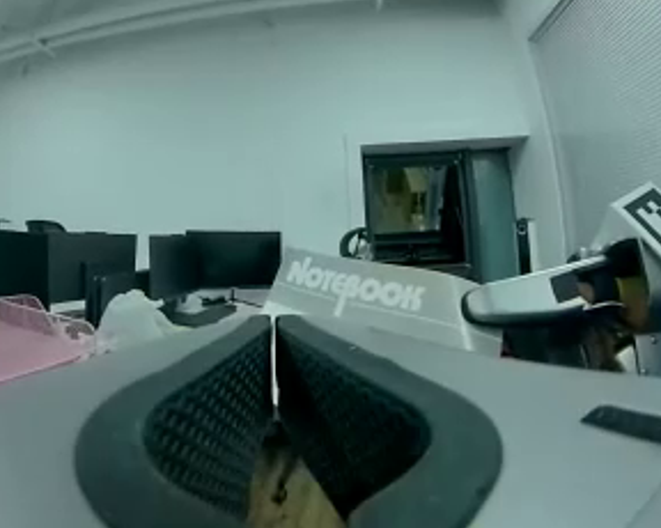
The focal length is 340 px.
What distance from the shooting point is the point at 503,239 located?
249.2 centimetres

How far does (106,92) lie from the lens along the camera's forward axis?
2196mm

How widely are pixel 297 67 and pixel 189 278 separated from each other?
162.0 cm

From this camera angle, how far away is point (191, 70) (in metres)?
2.180

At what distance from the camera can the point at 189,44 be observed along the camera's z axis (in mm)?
2164

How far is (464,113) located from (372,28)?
911 mm

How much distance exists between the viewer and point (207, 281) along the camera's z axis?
78.82 inches

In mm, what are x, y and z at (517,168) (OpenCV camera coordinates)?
(1381, -614, 2383)

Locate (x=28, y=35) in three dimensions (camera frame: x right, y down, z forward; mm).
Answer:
(-2469, -1711, 1727)

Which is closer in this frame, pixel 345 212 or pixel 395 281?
pixel 395 281

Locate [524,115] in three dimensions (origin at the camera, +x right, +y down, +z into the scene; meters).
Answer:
(1.376, -0.923, 2.145)

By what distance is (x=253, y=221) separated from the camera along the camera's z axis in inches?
88.07

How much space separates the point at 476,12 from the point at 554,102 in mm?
976

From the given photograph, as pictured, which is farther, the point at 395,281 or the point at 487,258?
the point at 487,258

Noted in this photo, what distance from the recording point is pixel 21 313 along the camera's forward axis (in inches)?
22.37

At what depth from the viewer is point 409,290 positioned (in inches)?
10.09

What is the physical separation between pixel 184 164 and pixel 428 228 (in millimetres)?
1863

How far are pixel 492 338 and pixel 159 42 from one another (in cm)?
301.7

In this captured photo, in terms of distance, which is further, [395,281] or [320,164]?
[320,164]

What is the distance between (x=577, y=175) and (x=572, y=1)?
0.962 m

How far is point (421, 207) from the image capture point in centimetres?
261.0
